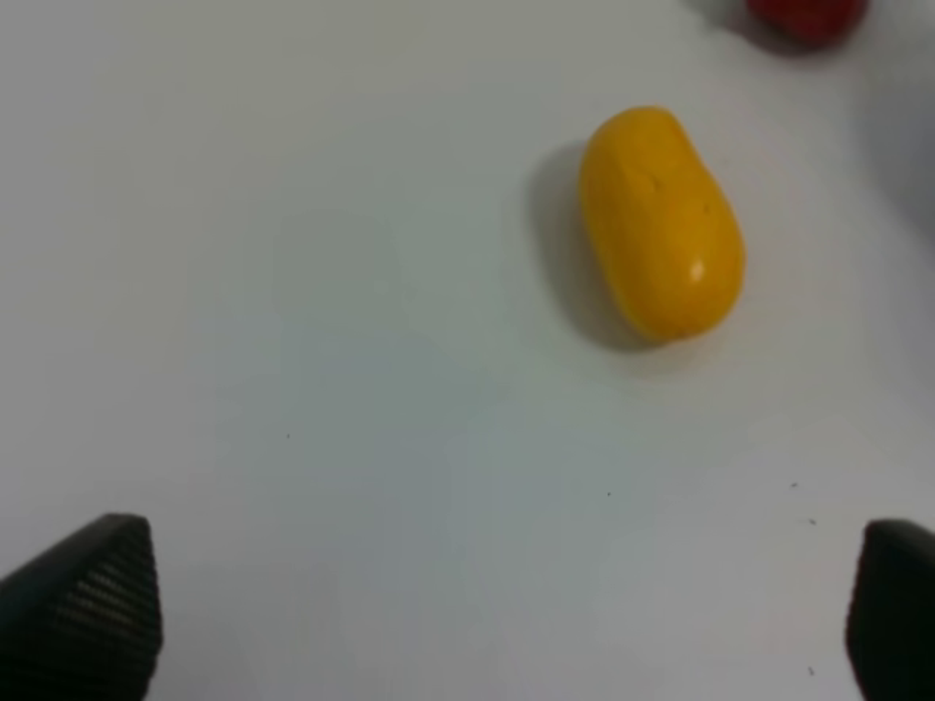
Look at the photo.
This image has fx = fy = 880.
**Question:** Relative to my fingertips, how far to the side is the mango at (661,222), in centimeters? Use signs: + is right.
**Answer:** 7.3

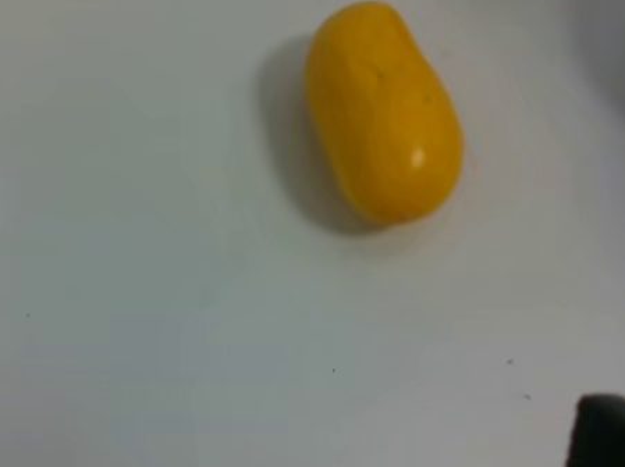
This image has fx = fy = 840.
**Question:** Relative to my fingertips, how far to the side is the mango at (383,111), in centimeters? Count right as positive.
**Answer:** 7.3

